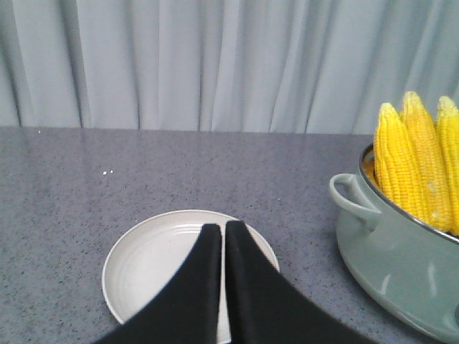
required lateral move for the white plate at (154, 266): Left.
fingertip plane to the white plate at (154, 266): 248 mm.
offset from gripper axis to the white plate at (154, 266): Left: 76 mm / down: 205 mm.
